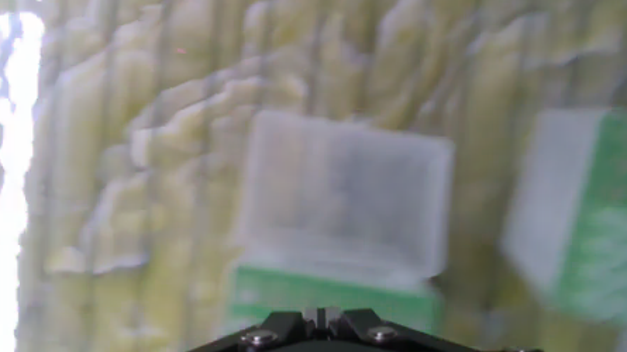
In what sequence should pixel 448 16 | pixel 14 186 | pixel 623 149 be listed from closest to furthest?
1. pixel 623 149
2. pixel 448 16
3. pixel 14 186

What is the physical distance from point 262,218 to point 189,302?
3.57 inches

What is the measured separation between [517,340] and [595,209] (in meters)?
0.187

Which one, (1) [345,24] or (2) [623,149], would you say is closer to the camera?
(2) [623,149]

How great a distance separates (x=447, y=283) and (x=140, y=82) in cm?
29.2

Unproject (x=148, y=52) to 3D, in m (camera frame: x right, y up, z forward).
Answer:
(-0.129, 0.097, 0.499)

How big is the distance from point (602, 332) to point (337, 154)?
257 mm

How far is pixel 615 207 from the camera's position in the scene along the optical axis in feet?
1.199

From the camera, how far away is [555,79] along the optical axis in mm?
488

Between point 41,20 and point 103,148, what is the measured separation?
0.360 ft

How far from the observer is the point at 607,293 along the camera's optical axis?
1.189 ft

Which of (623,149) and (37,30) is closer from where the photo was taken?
(623,149)

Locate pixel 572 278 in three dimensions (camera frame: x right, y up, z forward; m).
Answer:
(0.151, -0.059, 0.372)

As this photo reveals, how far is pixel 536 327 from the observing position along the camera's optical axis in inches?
20.28

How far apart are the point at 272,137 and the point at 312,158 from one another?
0.036 m

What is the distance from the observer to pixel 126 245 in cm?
52.2

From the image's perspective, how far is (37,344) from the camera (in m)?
0.536

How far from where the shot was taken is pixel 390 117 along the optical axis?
49.8cm

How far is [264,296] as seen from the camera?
380 mm

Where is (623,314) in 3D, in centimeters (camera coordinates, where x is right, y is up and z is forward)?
(17.7, -7.9, 36.3)

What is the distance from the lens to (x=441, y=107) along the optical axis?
49.5 centimetres

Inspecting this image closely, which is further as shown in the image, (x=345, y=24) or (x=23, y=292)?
(x=23, y=292)

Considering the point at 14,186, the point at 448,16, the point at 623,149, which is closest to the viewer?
the point at 623,149
